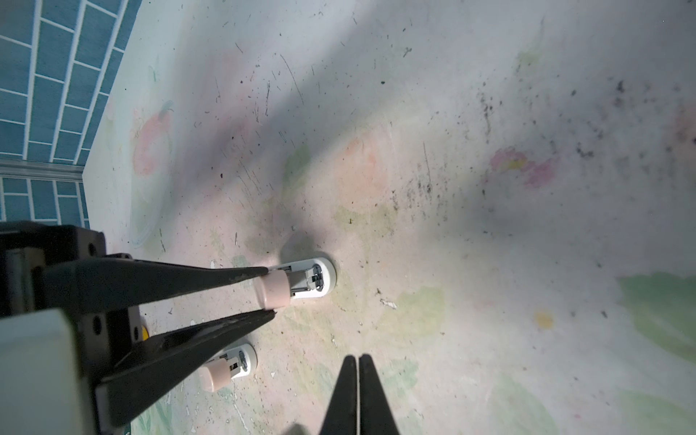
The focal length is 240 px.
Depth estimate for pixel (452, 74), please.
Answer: 134 mm
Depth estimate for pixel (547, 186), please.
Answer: 114 mm
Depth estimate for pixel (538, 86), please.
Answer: 114 mm
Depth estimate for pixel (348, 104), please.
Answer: 172 mm
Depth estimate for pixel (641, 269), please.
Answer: 98 mm
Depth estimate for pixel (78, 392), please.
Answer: 83 mm
